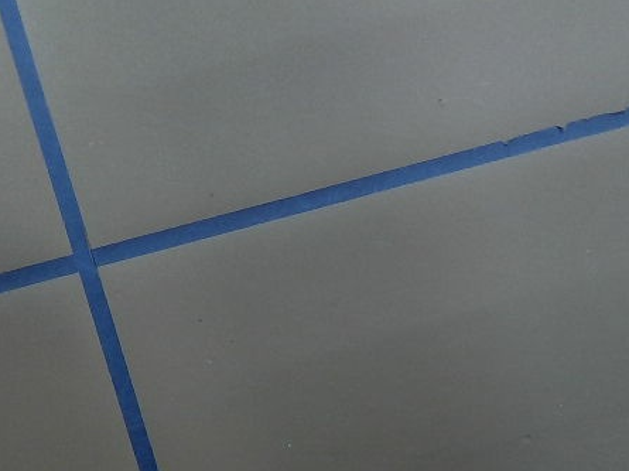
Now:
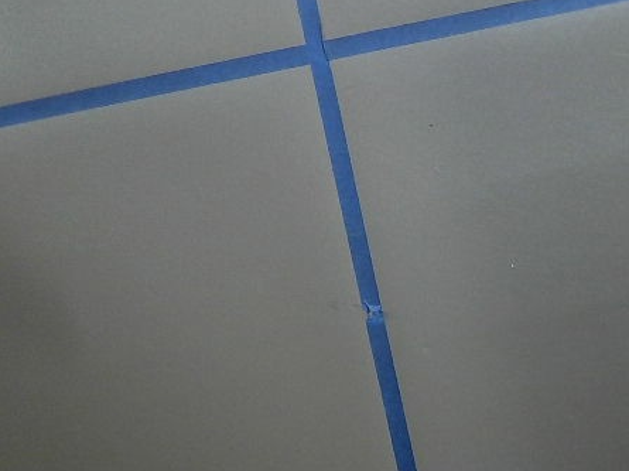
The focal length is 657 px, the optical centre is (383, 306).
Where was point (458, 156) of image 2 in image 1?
[228, 347]
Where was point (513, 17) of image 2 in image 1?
[271, 215]
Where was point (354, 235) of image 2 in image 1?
[133, 428]
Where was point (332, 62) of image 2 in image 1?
[100, 269]
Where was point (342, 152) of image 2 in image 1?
[116, 351]
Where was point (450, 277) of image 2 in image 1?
[230, 461]
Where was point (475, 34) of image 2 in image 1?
[236, 234]
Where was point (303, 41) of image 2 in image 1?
[70, 251]
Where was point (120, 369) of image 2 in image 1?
out of view
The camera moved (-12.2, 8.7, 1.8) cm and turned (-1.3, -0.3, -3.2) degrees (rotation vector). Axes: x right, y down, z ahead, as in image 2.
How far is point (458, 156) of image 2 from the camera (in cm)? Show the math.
Same point in image 1: (228, 347)
Lens distortion: small
Without the rotation = (228, 347) rotated by (1.3, 0.3, 3.2) degrees = (230, 323)
Shift in x = 230 − 458 = -228 px
Pixels from centre = 230 − 383 = -153 px
Depth = (focal length × move right − pixels from centre × move ahead) / shift = (657 × (-12.2) − (-153) × 1.8) / (-228) = (-8015.4 − (-275.4)) / (-228) = -7740 / (-228) = 33.9 cm
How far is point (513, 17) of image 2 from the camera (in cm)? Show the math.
Same point in image 1: (271, 215)
Lens distortion: small
Without the rotation = (271, 215) rotated by (1.3, 0.3, 3.2) degrees = (280, 194)
Shift in x = 280 − 513 = -233 px
Pixels from centre = 280 − 383 = -103 px
Depth = (focal length × move right − pixels from centre × move ahead) / shift = (657 × (-12.2) − (-103) × 1.8) / (-233) = (-8015.4 − (-185.4)) / (-233) = -7830 / (-233) = 33.6 cm
